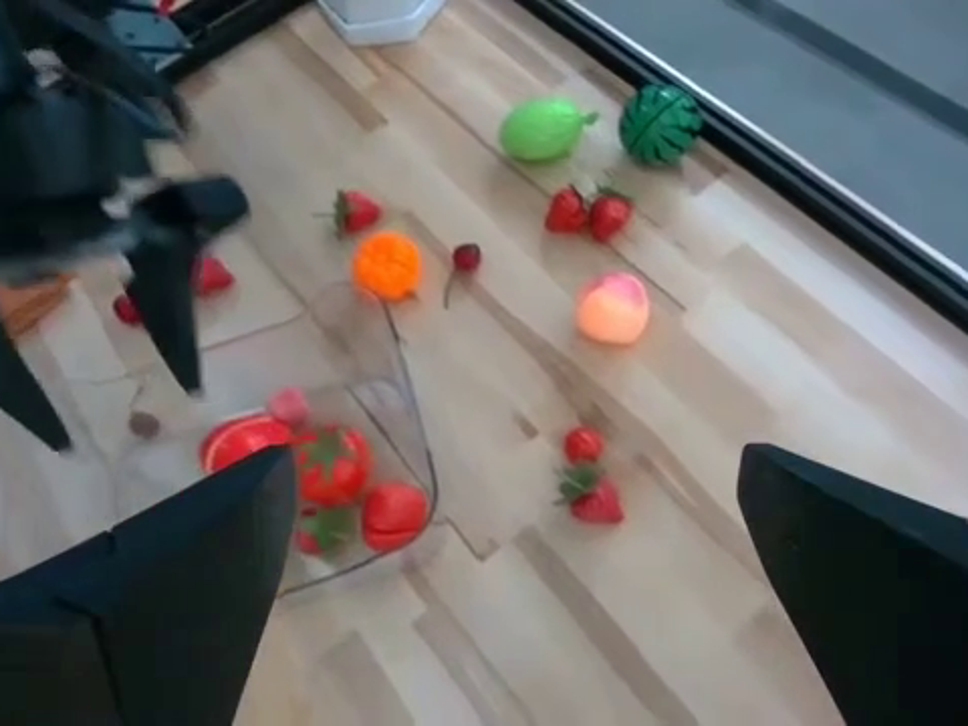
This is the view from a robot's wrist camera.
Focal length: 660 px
Suppose a tracker confused the two and placed the red strawberry at [610, 210] at the tomato at [331, 450]'s location. In the image, is its error toward the right or left?
Answer:
left
To push the tomato at [331, 450] aside, should the gripper travel along the right or left part of the frame?
Answer:
left
Which has less clearance from the photo's top edge, the red strawberry at [610, 210] or the tomato at [331, 450]?
Answer:
the red strawberry
